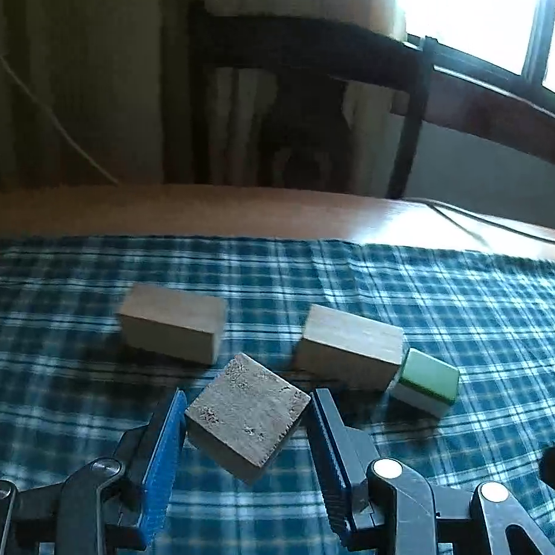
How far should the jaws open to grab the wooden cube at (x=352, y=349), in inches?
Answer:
around 1.6in
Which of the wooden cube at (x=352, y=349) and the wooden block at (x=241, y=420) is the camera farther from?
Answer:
the wooden cube
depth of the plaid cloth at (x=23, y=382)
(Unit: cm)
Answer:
around 19.6cm
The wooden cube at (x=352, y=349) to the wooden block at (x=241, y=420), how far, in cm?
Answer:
around 10.9cm
